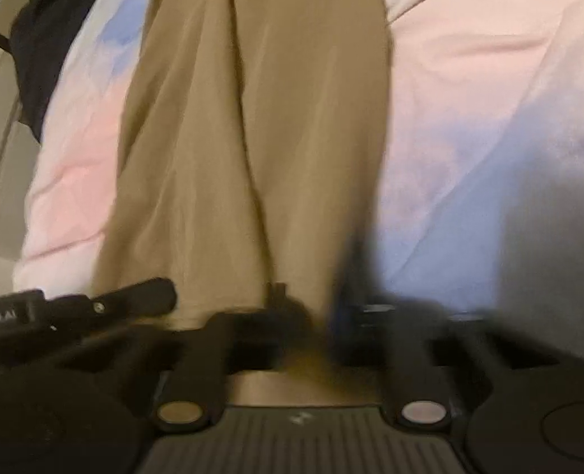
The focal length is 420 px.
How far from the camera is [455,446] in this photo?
0.055 m

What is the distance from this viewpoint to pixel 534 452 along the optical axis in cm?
4.9

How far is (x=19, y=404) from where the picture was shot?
5.6cm

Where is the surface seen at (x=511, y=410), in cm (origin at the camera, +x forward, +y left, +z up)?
(5.8, -3.6, -3.0)

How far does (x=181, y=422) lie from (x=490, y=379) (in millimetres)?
53

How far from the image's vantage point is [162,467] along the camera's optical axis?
0.171 feet

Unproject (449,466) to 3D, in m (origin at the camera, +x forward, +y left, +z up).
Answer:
(0.052, -0.023, -0.035)

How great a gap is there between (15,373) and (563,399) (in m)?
0.099

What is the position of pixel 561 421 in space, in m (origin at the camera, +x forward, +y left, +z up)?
(0.053, -0.043, -0.031)

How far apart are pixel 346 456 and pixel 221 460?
0.060 ft

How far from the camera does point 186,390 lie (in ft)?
0.215

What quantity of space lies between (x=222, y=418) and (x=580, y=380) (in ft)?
0.208

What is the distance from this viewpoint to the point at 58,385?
0.208 ft

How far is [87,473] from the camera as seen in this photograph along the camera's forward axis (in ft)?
0.152

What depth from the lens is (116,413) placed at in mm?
59

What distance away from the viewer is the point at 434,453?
55mm
